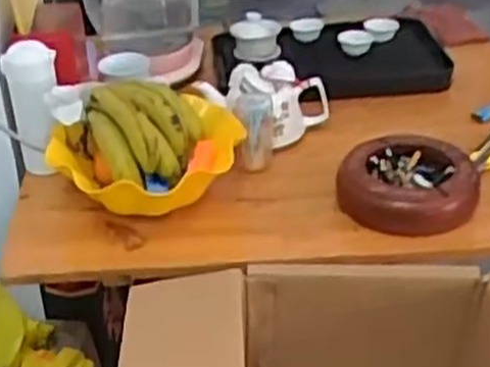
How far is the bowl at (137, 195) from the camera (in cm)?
104.2
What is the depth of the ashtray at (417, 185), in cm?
101.2
